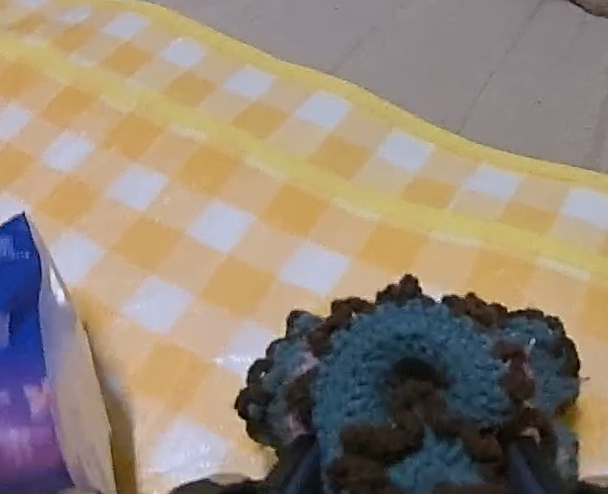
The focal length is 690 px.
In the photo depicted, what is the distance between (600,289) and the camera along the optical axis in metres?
0.221

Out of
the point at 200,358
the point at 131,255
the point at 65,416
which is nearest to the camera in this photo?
the point at 65,416

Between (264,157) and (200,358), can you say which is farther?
(264,157)

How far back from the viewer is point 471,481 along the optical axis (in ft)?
0.383

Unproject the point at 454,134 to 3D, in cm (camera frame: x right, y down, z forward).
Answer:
(6.4, -4.9, 29.3)

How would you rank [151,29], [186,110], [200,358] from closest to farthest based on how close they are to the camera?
[200,358] → [186,110] → [151,29]

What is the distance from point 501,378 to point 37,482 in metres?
0.104

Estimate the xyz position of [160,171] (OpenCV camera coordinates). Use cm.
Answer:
(-5.7, -3.0, 27.1)

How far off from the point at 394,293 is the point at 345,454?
0.126 feet

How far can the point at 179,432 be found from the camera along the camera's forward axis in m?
0.201

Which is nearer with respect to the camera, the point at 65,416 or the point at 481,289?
the point at 65,416

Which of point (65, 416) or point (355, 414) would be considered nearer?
point (355, 414)

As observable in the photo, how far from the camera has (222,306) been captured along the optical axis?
23.1cm

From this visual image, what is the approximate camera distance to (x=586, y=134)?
291 millimetres

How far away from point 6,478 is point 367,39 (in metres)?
0.278

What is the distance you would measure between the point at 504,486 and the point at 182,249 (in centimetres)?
15.9

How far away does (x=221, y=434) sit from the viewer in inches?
7.88

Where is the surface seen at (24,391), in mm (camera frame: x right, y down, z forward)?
(-65, 32, 149)

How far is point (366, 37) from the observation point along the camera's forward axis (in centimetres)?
34.9

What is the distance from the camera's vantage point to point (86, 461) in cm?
15.0

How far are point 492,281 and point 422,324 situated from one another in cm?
10.0

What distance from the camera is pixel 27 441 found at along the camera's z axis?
14.3cm

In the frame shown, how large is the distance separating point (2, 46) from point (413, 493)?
0.313 m
